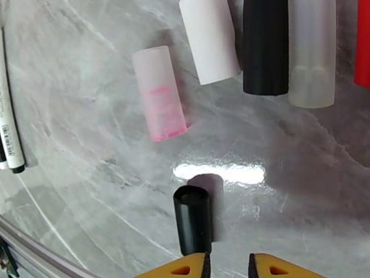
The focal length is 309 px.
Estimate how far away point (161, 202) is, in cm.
14.4
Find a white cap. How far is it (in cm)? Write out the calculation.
Pixel: (210, 35)
Opposite edges: (188, 42), (234, 30)
Size in pixels = √((234 - 188)² + (42 - 30)²) = 48 px
Physical size ≈ 1.6 cm
Distance from the camera = focal length · physical size / size in pixels = 309 · 1.6 / 48 = 10.3 cm
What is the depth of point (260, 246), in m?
0.126
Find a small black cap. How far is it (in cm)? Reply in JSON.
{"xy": [192, 218], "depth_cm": 12.2}
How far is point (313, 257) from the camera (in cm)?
11.7
